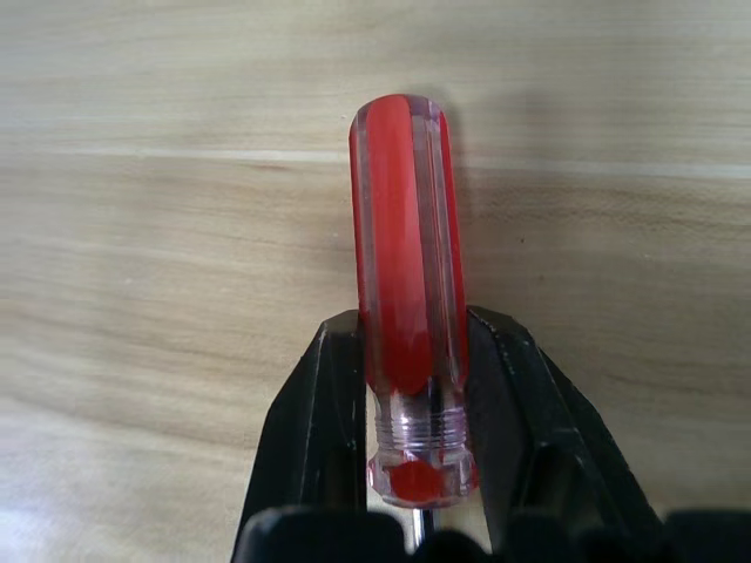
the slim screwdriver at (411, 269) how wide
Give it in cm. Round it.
The slim screwdriver at (411, 269): about 2cm.
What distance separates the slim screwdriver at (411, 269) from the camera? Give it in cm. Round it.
The camera is 10cm from the slim screwdriver at (411, 269).
